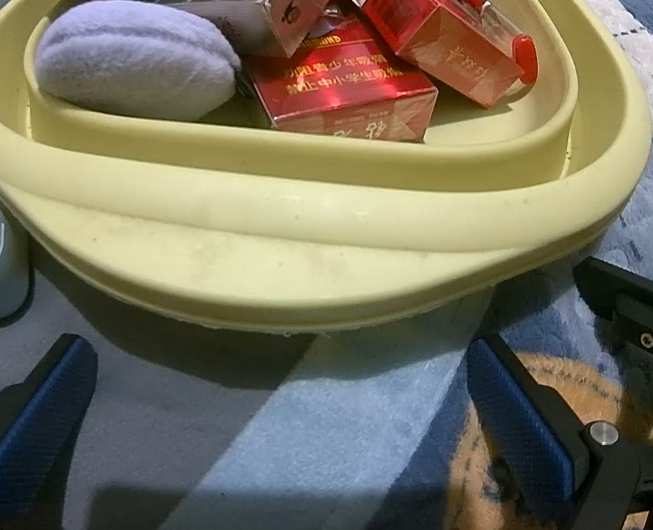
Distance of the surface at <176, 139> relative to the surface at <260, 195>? 3.1cm
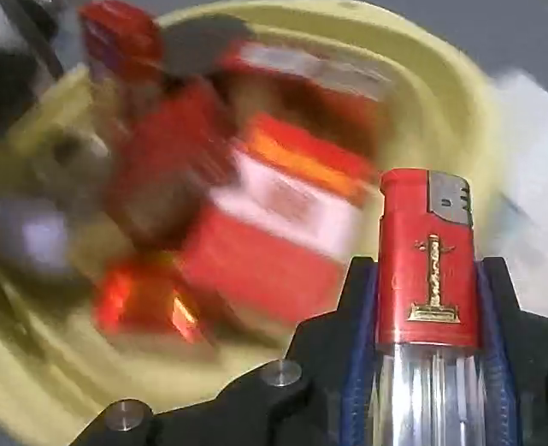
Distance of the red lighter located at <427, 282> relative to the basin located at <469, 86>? 17.5cm
